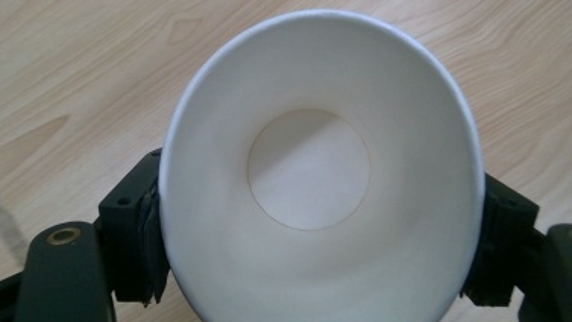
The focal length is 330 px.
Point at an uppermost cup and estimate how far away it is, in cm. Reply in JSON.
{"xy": [273, 202], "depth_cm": 14.4}
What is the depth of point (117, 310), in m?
0.152
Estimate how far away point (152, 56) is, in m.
0.170
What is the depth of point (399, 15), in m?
0.171
